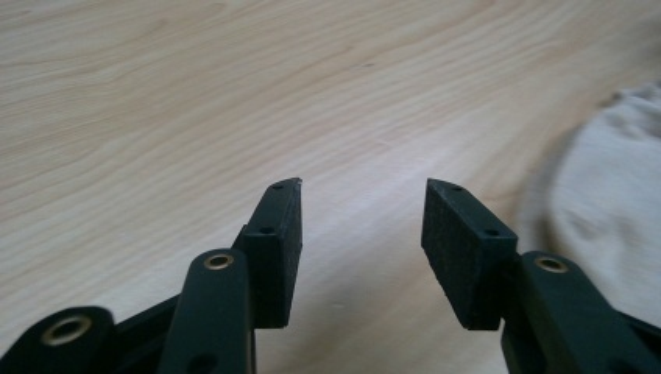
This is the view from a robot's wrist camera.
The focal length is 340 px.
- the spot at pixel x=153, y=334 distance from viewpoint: 2.5 in.
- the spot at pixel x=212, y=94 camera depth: 7.5 in.
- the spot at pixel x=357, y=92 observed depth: 7.7 in.
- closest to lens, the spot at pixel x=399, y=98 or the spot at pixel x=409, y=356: The spot at pixel x=409, y=356.
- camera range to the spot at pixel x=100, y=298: 5.0 in.
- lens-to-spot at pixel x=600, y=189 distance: 6.3 in.
